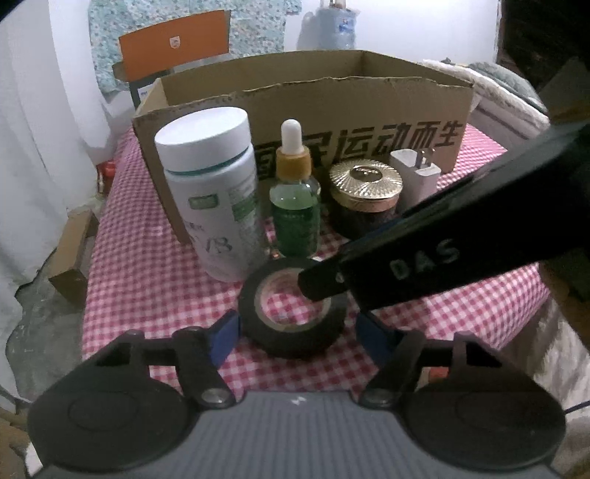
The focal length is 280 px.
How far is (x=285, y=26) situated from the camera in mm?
1363

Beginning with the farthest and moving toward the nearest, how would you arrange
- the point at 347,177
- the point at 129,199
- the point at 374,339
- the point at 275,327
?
1. the point at 129,199
2. the point at 347,177
3. the point at 275,327
4. the point at 374,339

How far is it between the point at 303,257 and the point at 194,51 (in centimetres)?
112.5

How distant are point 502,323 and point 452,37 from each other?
2.714 metres

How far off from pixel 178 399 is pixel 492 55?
3385 mm

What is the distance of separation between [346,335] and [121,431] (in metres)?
0.134

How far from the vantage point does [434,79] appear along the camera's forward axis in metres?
0.243

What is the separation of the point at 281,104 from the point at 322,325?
0.140 meters

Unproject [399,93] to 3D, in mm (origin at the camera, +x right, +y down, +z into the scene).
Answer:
(81, -125, 184)

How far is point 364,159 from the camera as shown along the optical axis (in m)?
0.223

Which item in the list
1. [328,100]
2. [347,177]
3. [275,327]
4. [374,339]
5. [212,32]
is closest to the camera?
[374,339]

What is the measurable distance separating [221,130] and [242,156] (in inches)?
0.79

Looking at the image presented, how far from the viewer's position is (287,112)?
0.552ft

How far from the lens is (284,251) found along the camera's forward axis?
7.61 inches

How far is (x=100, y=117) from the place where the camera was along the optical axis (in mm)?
1181

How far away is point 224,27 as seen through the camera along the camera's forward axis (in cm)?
80.8

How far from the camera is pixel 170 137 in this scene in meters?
0.117

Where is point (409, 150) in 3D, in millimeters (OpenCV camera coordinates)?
(99, -89, 219)

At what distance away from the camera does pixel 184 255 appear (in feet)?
0.674

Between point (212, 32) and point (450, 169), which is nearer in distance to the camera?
point (450, 169)

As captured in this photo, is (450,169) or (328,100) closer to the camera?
(328,100)

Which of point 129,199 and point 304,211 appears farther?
point 129,199

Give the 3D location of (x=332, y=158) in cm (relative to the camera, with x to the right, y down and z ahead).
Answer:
(2.8, -7.3, 21.1)
